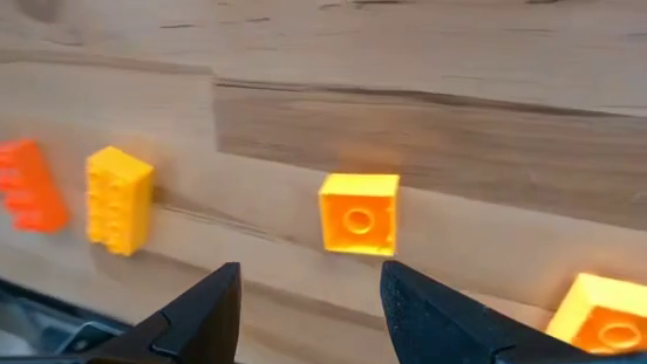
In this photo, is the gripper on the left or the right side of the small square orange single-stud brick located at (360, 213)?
Left
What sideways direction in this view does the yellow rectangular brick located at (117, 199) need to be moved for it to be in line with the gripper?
Right
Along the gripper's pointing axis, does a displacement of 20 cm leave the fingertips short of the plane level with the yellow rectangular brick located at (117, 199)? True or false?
False
